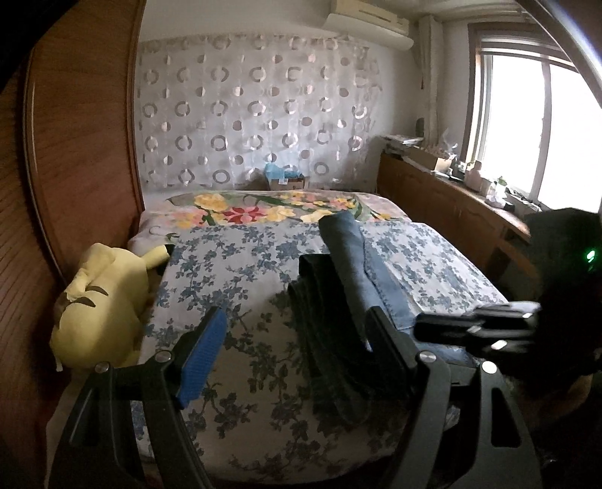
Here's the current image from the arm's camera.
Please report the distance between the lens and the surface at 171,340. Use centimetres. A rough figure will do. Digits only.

27

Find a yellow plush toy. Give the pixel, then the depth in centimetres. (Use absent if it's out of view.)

102,301, 38 cm

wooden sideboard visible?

Yes.

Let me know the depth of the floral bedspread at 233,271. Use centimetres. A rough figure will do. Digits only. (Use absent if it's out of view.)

40

